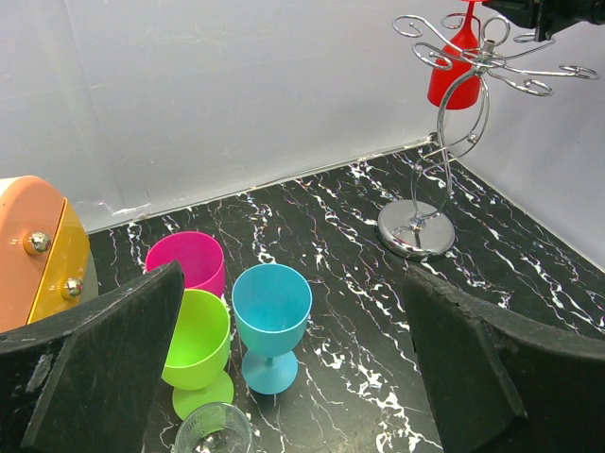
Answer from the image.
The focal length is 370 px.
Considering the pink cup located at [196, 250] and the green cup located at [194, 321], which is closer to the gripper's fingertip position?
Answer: green cup
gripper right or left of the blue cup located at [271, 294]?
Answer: right
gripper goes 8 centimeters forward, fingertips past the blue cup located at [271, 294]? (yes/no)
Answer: no
